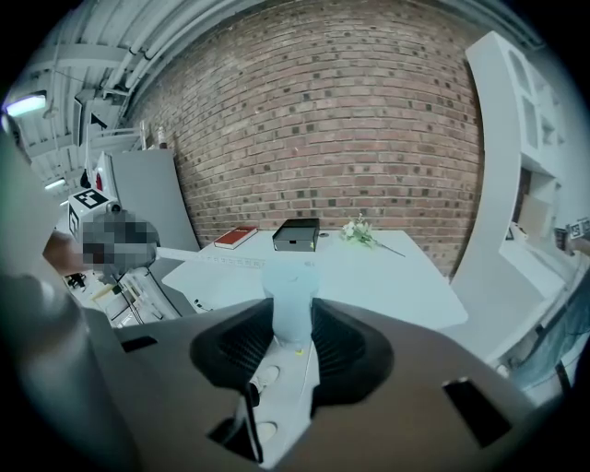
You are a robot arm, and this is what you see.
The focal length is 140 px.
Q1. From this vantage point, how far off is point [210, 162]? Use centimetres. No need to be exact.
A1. 84

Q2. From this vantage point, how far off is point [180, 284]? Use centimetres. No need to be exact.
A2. 50

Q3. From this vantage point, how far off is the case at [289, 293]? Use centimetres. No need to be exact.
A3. 12

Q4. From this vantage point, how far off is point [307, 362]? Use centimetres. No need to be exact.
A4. 30

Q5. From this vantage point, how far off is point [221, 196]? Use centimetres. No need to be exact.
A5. 94

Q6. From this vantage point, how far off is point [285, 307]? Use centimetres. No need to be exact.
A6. 11

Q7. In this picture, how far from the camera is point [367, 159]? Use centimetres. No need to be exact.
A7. 62

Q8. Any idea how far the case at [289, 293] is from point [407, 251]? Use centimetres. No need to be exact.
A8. 65

